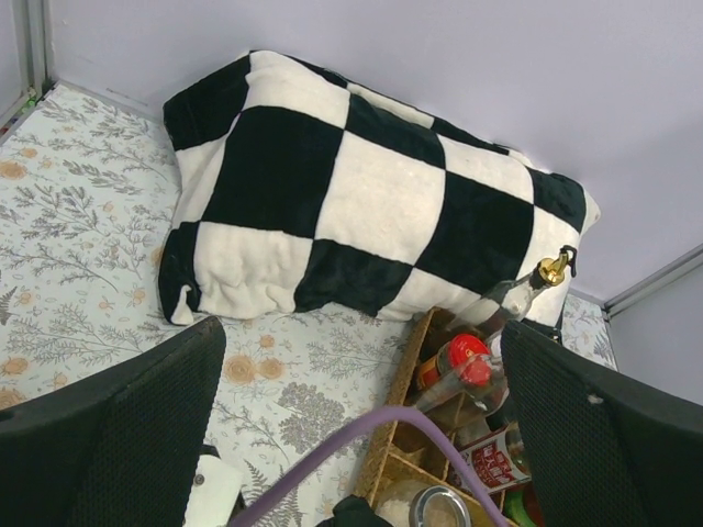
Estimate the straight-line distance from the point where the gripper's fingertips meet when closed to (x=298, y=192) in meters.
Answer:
0.455

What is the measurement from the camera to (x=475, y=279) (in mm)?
654

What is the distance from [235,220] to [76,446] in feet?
1.701

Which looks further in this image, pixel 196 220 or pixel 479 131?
pixel 479 131

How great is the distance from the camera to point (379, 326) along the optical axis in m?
0.729

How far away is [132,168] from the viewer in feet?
2.300

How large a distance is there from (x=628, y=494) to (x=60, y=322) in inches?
23.58

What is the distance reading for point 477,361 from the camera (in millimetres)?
530

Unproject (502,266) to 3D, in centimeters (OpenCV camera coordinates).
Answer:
(21.4, 0.4, 65.9)

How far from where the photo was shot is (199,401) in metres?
0.127

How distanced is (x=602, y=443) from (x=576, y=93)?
744 millimetres

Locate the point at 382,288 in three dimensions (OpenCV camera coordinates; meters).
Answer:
(0.044, 0.034, 0.656)

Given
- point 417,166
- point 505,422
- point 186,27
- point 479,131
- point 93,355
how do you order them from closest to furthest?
point 93,355
point 505,422
point 417,166
point 186,27
point 479,131

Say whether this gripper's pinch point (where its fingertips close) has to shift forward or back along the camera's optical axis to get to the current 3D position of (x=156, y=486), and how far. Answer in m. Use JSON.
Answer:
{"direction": "back", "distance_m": 0.047}

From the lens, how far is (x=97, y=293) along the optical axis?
0.578 m

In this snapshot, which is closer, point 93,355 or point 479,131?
point 93,355

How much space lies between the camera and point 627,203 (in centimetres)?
84.6

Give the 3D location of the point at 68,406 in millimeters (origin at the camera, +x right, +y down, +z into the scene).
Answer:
(-48, 24, 82)

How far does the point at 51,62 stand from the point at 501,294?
29.08 inches

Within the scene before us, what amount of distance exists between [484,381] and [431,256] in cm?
18.1

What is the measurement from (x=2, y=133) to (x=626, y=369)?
1187mm

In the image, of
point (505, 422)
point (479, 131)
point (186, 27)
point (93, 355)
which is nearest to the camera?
point (93, 355)

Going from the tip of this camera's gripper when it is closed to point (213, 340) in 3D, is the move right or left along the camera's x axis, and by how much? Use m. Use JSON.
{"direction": "left", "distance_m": 0.044}

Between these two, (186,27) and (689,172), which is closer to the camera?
(186,27)

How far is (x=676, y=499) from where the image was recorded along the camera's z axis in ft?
0.209

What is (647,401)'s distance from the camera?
8.1cm

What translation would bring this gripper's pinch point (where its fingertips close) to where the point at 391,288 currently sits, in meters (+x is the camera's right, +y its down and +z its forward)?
(0.052, 0.014, 0.508)
